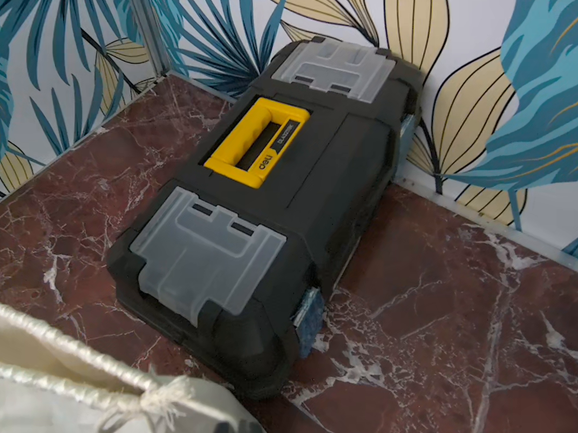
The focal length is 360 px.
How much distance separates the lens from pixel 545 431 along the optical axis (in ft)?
1.339

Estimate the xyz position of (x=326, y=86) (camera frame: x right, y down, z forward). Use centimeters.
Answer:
(4.1, -14.5, 45.5)

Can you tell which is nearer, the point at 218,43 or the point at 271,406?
the point at 271,406

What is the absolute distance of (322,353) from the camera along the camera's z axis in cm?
45.5

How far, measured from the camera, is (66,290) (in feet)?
1.671

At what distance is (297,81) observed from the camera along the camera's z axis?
0.465 m

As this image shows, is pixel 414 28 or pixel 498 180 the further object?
pixel 498 180

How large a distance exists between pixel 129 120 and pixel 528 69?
26.09 inches

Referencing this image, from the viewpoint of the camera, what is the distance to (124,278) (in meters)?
0.328

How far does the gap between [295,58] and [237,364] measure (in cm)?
36.7

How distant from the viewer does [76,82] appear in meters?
0.725

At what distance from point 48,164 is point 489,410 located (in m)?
0.796

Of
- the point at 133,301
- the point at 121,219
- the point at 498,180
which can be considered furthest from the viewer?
the point at 121,219

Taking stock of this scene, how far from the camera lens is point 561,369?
444mm

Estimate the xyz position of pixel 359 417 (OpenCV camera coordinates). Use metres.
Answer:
(0.076, 0.210, 0.413)

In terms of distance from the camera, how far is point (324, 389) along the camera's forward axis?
431 millimetres

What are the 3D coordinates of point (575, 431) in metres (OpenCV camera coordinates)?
(0.286, 0.205, 0.409)

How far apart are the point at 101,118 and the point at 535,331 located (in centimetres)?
86.9

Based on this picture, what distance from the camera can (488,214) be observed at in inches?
23.09

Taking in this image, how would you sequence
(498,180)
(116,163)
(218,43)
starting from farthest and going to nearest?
(218,43) → (116,163) → (498,180)

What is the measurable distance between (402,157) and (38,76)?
0.676m

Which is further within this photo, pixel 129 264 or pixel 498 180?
pixel 498 180

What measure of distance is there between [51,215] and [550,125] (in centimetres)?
73.5
